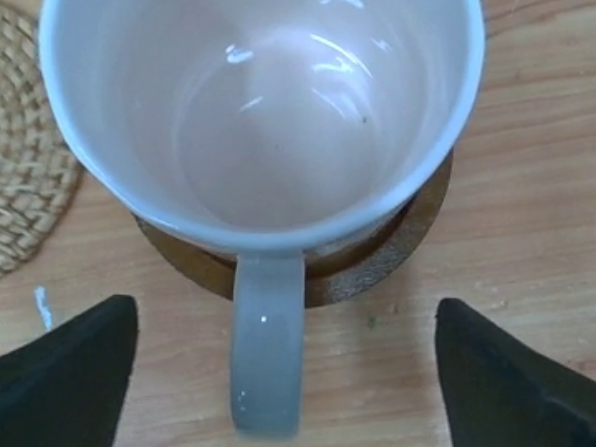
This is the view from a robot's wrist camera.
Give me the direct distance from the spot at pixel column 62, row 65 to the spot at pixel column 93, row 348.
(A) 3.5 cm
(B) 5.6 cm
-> (B) 5.6 cm
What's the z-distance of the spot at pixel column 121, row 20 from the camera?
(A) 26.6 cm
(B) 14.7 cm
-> (B) 14.7 cm
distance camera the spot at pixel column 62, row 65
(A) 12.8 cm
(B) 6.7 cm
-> (A) 12.8 cm
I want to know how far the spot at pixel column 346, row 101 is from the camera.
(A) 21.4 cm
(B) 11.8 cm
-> (A) 21.4 cm
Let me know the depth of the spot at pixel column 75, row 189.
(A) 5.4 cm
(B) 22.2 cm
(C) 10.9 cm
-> (B) 22.2 cm
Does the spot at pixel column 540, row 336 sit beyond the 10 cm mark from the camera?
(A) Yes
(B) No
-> (A) Yes
